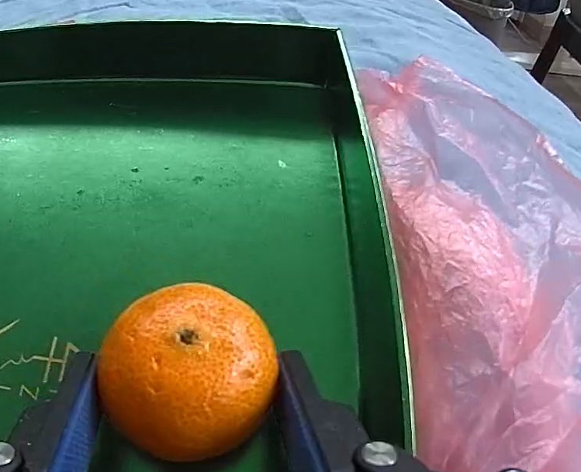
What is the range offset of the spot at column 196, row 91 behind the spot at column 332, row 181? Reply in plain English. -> Relative to the spot at column 332, row 181, the spot at column 196, row 91 is further back by 3.2cm.
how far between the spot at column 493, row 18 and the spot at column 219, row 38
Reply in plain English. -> Going straight from the spot at column 493, row 18 to the spot at column 219, row 38 covers 114.0cm.
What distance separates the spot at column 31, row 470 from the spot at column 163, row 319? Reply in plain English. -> From the spot at column 31, row 470 to the spot at column 163, row 319 it is 4.6cm.
